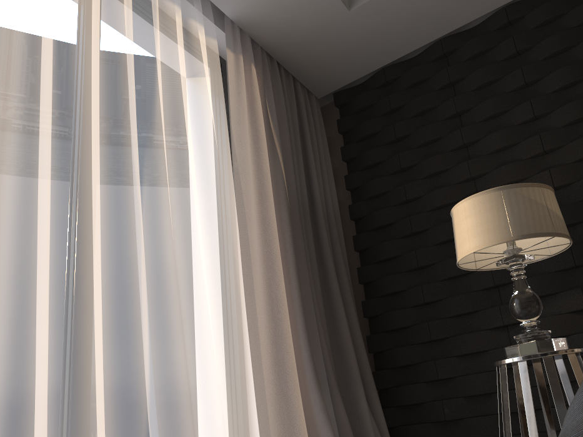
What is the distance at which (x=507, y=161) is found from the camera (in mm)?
2764

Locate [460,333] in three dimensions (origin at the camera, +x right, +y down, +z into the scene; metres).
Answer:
(0.86, 0.59, 2.74)

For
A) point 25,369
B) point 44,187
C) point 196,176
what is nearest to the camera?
point 25,369

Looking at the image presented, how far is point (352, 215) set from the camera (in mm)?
3316

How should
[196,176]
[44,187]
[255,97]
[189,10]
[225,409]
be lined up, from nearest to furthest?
[44,187] < [225,409] < [196,176] < [189,10] < [255,97]

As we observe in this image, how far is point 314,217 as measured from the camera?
124 inches

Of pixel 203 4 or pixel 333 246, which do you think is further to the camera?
pixel 333 246

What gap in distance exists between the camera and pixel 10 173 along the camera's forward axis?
1.66 meters

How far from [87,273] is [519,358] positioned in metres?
1.46

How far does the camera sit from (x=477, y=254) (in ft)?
7.76

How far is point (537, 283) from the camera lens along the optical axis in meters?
2.50

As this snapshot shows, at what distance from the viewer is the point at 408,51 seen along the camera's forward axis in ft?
10.7

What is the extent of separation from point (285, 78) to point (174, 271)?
1678mm

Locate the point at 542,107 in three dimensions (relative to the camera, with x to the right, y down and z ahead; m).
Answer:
(1.27, -0.57, 2.66)

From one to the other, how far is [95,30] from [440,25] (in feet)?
6.20

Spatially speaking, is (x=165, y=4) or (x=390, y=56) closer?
(x=165, y=4)

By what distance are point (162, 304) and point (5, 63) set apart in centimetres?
90

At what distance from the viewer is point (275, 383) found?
2403 mm

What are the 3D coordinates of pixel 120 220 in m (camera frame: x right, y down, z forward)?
(-0.57, 0.01, 1.95)

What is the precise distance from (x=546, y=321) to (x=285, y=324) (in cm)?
121

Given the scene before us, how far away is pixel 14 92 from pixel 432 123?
6.90ft

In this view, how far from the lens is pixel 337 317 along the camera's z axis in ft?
9.46

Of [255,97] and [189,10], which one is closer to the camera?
[189,10]
